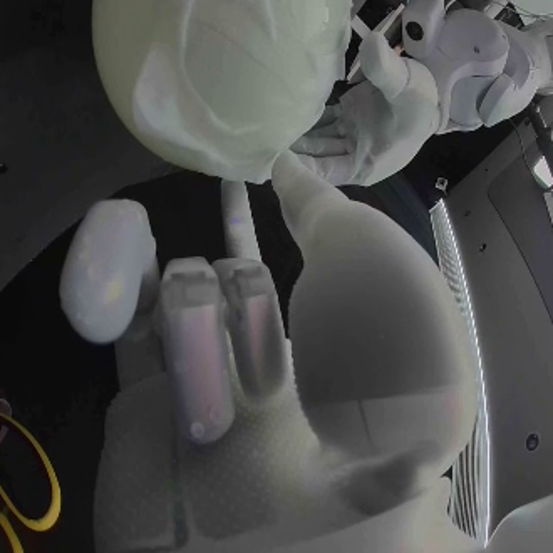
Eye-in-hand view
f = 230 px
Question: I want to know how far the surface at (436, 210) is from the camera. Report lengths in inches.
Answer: 91.5 in

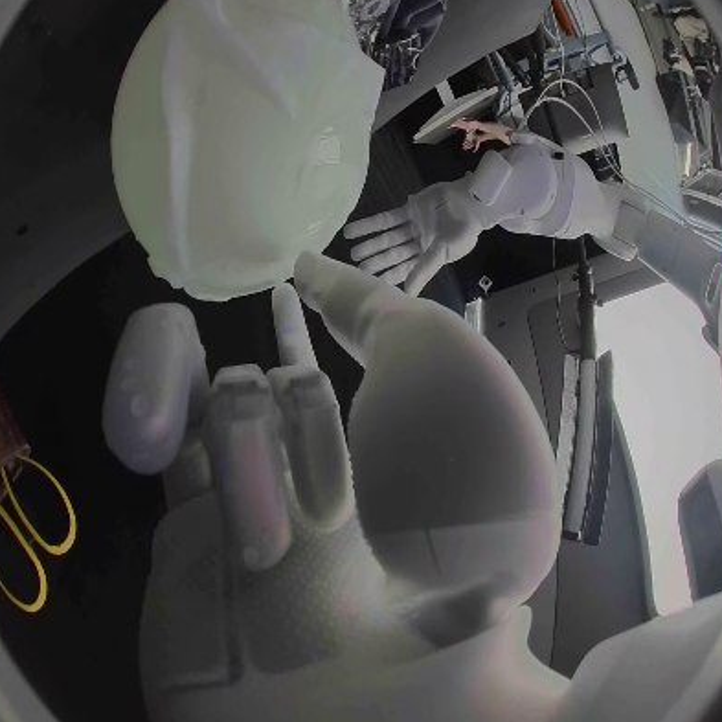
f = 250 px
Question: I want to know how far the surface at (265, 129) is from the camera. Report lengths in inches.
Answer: 3.0 in

